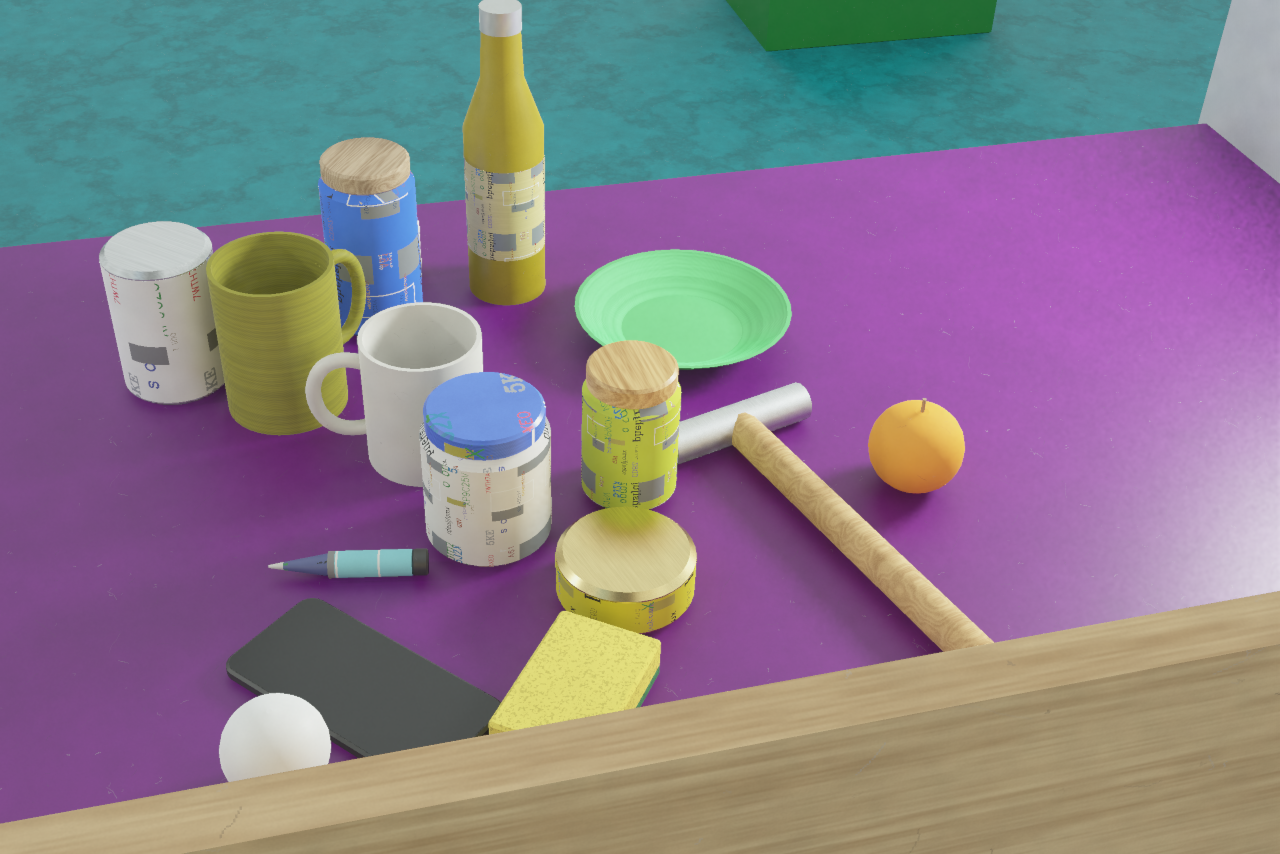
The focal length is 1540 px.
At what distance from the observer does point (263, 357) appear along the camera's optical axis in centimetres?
102.0

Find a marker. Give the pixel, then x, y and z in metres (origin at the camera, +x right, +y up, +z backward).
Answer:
(362, 563), at (-0.169, -0.083, -0.939)

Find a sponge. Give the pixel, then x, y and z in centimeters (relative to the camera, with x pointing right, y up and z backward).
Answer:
[579,675], at (-3.4, -13.8, -85.3)

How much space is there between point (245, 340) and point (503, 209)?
0.759 feet

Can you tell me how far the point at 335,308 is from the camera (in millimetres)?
1039

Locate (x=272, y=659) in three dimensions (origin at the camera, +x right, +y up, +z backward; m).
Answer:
(-0.211, -0.133, -0.881)

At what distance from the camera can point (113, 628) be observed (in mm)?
908

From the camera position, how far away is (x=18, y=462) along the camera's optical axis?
102.8cm

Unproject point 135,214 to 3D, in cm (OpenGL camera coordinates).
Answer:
(-103.0, 43.4, -313.9)

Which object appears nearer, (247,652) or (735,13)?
(247,652)

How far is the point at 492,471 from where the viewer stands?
0.907 m

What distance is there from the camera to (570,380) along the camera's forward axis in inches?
44.12

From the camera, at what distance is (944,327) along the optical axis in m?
1.191

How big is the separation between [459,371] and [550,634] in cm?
19.4

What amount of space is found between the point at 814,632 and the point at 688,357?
0.945 ft

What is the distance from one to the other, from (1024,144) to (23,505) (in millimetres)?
937

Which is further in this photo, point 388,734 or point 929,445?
point 929,445

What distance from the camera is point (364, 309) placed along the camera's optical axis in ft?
3.717

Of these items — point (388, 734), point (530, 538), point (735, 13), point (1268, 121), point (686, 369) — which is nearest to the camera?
point (388, 734)
